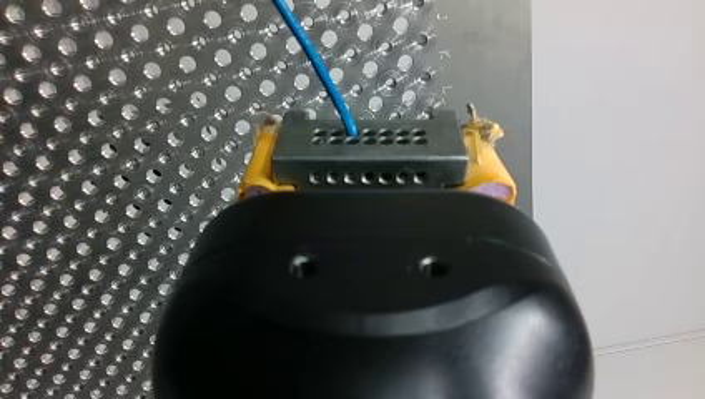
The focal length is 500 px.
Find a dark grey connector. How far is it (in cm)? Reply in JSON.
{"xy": [366, 148], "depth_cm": 12.2}
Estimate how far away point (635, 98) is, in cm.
47.0
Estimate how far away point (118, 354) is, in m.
0.36
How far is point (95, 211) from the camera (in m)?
0.32
